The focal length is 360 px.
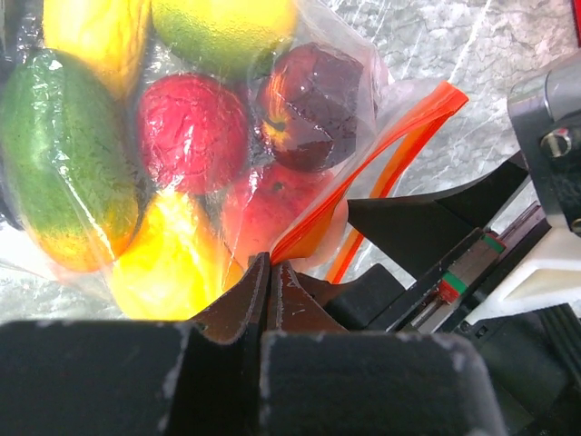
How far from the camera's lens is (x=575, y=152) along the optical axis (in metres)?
0.076

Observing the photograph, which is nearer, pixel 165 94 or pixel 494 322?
pixel 494 322

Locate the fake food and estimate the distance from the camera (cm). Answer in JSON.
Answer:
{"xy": [191, 131], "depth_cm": 20.7}

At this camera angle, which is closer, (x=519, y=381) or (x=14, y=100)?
(x=519, y=381)

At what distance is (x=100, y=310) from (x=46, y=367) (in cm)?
25.9

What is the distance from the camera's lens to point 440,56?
271mm

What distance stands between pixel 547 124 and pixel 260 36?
0.189 metres

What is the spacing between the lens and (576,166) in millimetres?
78

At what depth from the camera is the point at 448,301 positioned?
111mm

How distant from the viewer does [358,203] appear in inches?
8.18

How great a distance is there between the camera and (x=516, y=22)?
281mm

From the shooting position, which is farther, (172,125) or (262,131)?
(262,131)

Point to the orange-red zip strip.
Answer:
(399, 128)

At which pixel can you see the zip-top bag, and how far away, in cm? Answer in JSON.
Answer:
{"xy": [363, 55], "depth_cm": 25.4}

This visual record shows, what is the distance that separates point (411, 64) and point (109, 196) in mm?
230

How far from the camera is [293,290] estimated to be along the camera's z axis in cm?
10.2

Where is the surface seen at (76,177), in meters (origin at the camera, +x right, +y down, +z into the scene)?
(-0.113, -0.023, 0.187)

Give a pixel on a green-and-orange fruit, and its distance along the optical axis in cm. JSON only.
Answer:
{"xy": [64, 164], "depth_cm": 18.3}

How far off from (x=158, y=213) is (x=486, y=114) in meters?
0.275

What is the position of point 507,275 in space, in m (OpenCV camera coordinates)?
(0.070, 0.018, 0.113)

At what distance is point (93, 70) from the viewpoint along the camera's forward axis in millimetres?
188
